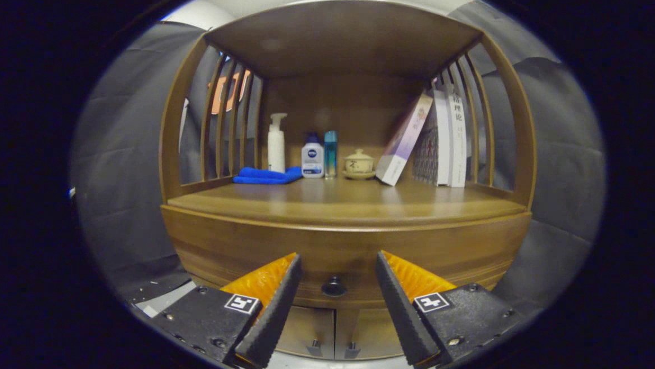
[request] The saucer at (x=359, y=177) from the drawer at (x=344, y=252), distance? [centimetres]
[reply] 29
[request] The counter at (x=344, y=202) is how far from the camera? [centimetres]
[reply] 23
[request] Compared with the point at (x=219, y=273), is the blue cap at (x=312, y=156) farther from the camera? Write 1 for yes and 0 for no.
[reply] 1
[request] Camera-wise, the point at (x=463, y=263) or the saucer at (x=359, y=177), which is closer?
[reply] point at (x=463, y=263)
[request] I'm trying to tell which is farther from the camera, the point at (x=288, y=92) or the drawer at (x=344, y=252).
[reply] point at (x=288, y=92)
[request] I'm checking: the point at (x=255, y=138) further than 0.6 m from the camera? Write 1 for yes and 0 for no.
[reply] 0
